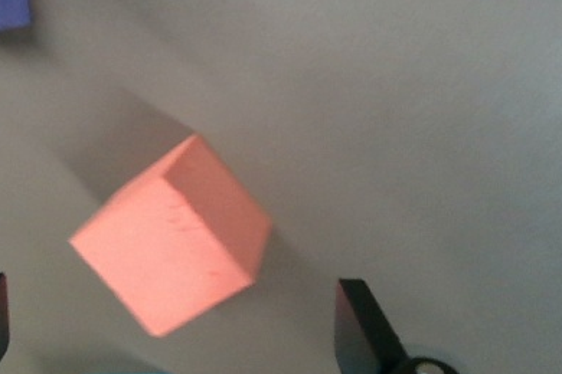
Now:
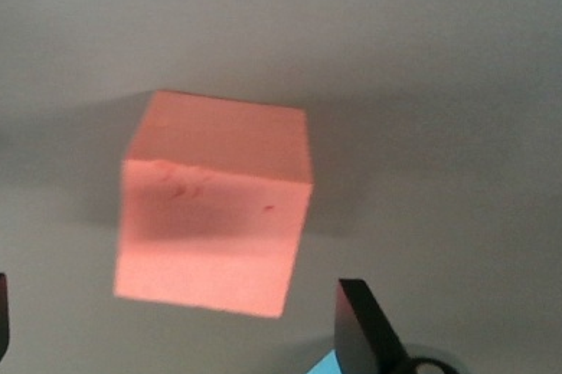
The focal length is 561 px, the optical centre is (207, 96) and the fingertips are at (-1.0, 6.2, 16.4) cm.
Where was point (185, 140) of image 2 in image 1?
[198, 189]
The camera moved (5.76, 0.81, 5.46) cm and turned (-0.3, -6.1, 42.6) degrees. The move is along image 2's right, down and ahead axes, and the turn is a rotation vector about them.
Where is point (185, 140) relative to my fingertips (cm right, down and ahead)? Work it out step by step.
Match in image 1: (198, 189)
Lens distortion: small
Corrected for the turn = (198, 189) rotated by (0.3, 6.1, -42.6) degrees = (318, 147)
Shift in x = 318 - 185 = 133 px
Pixels from centre = 318 - 207 = 111 px
Depth = (focal length * move right - pixels from centre * move ahead) / shift = (561 * 5.76 - 111 * 5.46) / 133 = (3231.36 - 606.06) / 133 = 2625.3 / 133 = 19.7 cm
Right of the camera = (x - centre x) * depth / focal length = (185 - 207) * 19.7 / 561 = -0.8 cm
Down from the camera = (y - centre y) * depth / focal length = (140 - 96) * 19.7 / 561 = 1.5 cm
From the fingertips = (right, down, depth) - fingertips = (-0.8, 1.5, 19.7) - (-1.0, 6.2, 16.4) = (0.2, -4.7, 3.3) cm
If I closed now, would that point be between the fingertips? no
